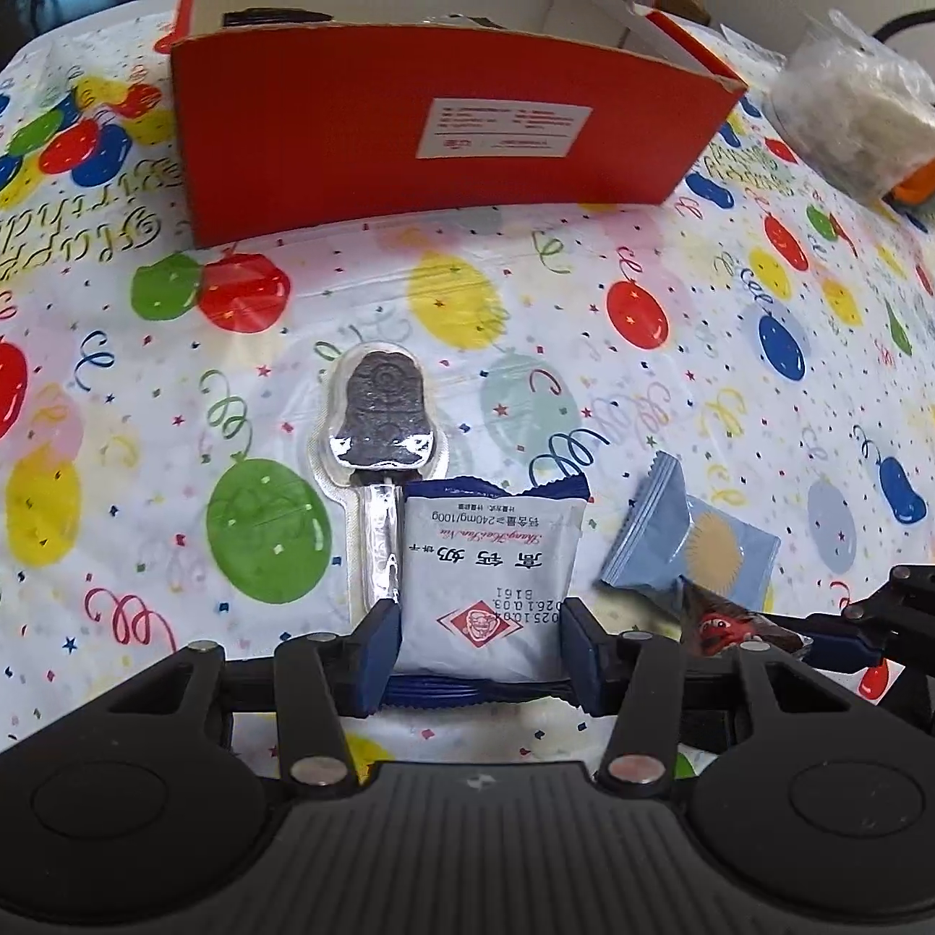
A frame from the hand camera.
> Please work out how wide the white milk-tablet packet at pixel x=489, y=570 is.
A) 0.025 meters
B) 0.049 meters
B
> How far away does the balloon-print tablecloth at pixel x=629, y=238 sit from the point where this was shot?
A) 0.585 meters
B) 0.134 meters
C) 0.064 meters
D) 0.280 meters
D
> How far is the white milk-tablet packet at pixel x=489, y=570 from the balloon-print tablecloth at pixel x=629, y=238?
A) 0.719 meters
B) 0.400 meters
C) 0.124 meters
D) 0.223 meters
D
